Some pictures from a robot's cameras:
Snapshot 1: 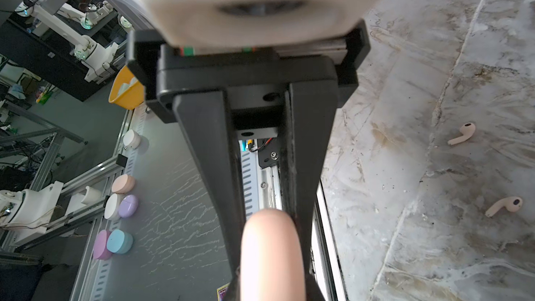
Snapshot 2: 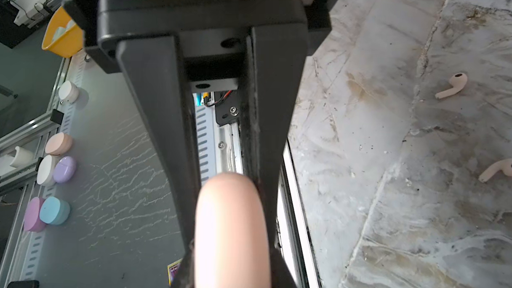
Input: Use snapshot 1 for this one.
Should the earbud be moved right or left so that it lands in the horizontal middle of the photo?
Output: left
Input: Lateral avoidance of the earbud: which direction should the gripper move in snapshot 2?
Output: left
